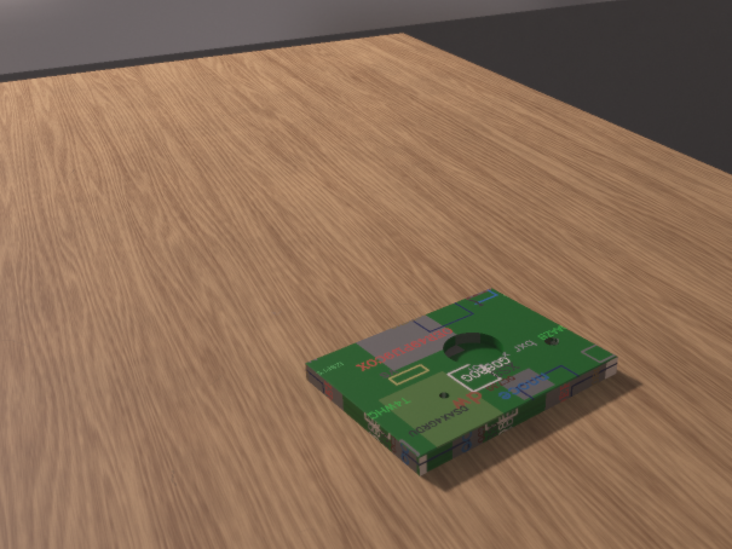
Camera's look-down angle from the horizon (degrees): 27
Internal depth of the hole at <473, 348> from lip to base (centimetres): 0.5
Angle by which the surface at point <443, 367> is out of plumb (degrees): 90
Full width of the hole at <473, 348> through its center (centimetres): 2.7
